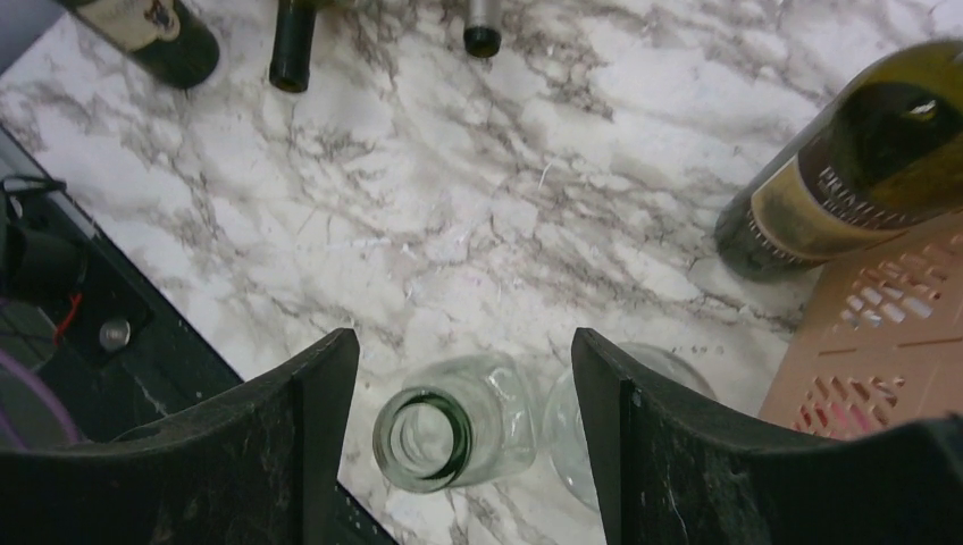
**How far must the fingertips go to be at the bottle near [864, 176]? (in inches)**
7.7 inches

